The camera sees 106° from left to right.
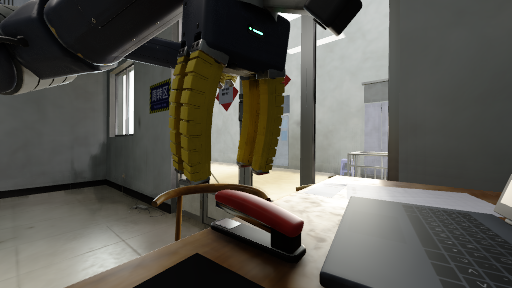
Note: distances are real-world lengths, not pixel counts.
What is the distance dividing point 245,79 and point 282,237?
7.24 inches

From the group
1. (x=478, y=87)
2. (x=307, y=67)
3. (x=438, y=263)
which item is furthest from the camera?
(x=307, y=67)

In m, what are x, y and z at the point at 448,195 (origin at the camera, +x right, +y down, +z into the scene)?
(0.502, 0.134, 0.510)

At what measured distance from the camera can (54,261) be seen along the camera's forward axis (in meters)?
1.46

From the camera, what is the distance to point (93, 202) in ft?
9.50

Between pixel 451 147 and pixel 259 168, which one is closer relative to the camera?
pixel 259 168

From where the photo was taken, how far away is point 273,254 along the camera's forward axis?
22.7 centimetres

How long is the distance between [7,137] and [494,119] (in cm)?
543.4

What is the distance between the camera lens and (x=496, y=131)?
810 millimetres

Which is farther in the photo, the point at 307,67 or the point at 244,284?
the point at 307,67

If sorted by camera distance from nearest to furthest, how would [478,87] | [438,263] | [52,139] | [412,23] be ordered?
[438,263] < [478,87] < [412,23] < [52,139]

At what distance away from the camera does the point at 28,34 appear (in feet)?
0.69

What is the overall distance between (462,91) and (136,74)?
3730 mm

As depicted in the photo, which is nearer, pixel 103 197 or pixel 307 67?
pixel 307 67

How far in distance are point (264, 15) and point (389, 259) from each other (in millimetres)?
266

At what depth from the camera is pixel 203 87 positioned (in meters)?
0.15

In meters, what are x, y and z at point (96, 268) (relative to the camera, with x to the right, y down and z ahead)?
(-1.128, 0.880, 1.383)

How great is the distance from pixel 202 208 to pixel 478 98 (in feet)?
7.31

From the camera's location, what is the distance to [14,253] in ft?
5.12

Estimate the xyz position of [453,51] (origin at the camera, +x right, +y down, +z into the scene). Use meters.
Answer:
(0.898, -0.421, 0.890)

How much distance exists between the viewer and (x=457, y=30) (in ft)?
2.89

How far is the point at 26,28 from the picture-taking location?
0.684 ft

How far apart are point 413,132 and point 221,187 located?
38.63 inches
